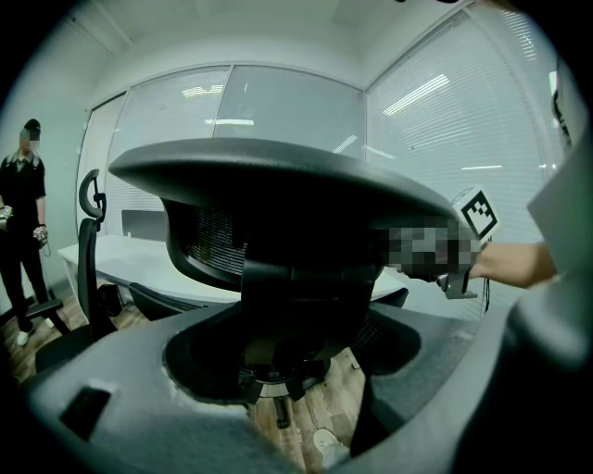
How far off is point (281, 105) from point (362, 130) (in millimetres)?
754

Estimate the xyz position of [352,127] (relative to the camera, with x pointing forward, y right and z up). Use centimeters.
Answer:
(102.6, 49.4, 96.9)

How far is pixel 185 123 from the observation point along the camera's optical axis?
2.502 ft

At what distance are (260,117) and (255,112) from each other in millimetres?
64

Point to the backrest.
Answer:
(279, 200)

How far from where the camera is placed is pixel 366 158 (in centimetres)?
106.3

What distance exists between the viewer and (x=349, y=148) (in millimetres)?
1058

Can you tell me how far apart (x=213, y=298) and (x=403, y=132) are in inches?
54.55

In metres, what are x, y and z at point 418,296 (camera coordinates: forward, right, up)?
(0.584, 0.656, -0.336)

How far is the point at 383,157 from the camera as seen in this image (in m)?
0.877

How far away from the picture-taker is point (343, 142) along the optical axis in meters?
1.037

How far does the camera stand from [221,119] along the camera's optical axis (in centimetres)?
82.5

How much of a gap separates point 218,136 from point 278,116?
49.2cm

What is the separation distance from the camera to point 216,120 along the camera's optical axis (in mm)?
817

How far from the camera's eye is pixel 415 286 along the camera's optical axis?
61.3 centimetres
